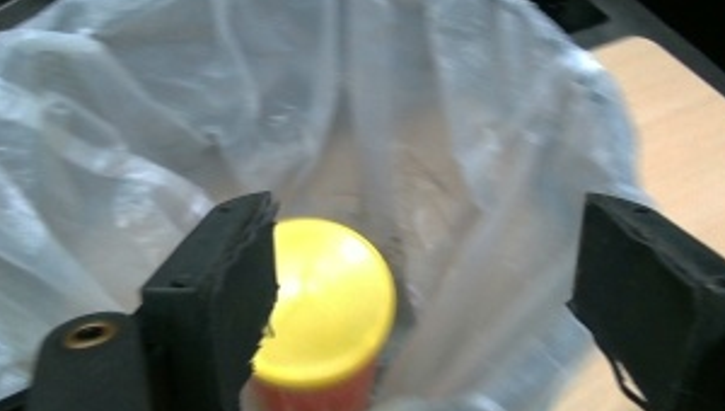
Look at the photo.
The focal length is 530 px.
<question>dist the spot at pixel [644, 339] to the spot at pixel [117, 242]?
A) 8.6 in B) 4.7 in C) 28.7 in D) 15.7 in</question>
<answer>A</answer>
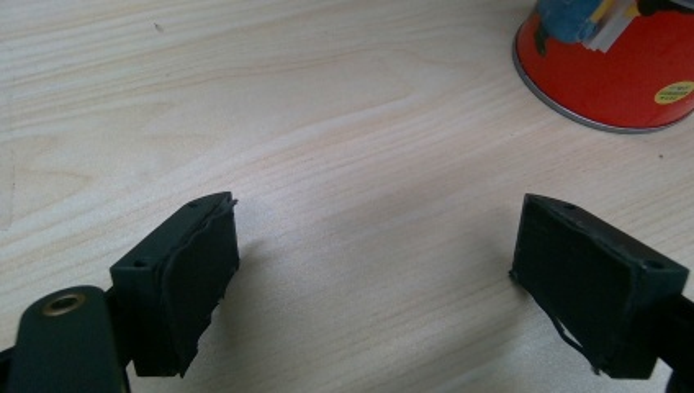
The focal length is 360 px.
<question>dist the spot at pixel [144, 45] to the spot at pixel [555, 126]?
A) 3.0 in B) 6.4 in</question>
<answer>B</answer>
